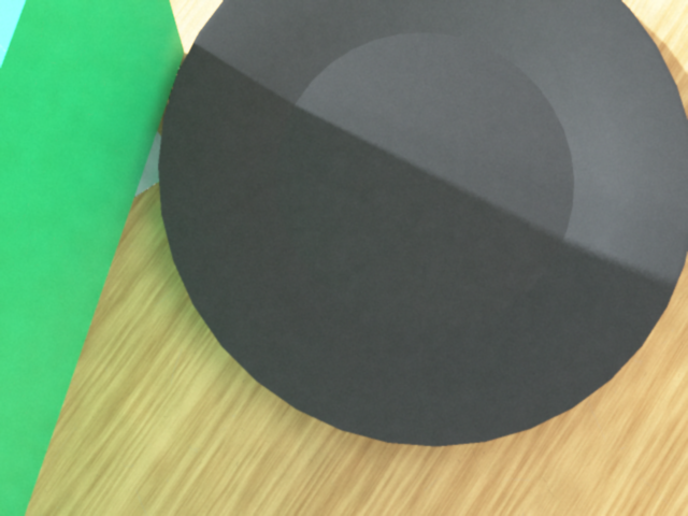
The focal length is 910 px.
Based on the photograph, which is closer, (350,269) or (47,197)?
(47,197)

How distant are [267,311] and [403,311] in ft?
0.23

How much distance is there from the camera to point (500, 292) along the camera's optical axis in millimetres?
462

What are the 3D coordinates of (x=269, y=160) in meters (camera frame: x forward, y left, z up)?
(0.459, 0.038, 0.049)

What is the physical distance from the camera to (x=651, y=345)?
46.9 cm

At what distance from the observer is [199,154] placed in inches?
17.52

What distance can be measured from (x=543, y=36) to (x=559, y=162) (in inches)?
2.61

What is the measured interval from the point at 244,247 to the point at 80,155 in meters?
0.12

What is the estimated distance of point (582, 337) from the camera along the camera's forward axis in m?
0.45

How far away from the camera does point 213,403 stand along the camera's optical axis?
0.45m

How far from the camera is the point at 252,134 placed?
45.7 centimetres

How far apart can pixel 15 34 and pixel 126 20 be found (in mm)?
105

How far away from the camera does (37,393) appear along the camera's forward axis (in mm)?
385

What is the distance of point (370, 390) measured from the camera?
0.44 meters

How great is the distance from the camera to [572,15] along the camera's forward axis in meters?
0.47

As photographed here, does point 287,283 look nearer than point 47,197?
No

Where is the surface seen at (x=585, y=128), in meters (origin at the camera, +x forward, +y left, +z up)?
(0.472, -0.125, 0.067)

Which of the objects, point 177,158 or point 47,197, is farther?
point 177,158

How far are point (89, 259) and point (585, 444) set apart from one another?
25.9cm

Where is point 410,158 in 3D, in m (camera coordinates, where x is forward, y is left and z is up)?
(0.466, -0.034, 0.051)

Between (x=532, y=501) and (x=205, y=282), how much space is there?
19.5 cm
